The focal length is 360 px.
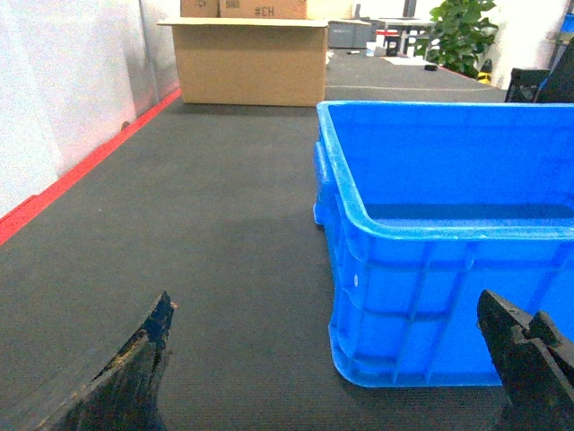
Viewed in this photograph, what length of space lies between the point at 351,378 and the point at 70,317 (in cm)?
30.7

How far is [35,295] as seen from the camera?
42.2 centimetres

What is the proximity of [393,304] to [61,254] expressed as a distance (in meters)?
0.45

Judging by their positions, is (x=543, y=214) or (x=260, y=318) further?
(x=543, y=214)

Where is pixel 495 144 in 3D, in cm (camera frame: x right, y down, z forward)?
(29.9, -11.8, 54.0)

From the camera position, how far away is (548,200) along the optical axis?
0.59 meters

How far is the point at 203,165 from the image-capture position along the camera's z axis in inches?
30.32

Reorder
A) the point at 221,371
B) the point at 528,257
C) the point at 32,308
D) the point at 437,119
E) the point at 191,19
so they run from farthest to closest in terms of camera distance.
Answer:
1. the point at 191,19
2. the point at 437,119
3. the point at 32,308
4. the point at 221,371
5. the point at 528,257

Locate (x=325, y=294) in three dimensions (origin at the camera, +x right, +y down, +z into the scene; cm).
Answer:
(3.5, 8.4, 42.9)

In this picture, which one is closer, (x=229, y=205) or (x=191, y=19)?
(x=229, y=205)

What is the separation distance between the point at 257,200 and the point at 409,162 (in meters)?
0.26

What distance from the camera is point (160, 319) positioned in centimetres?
9.2

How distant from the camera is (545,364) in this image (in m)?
0.08

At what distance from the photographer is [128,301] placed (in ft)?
1.36

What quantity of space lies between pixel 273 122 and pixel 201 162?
324 mm

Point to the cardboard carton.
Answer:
(251, 58)

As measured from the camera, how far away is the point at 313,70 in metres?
1.12

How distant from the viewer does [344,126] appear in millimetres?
521
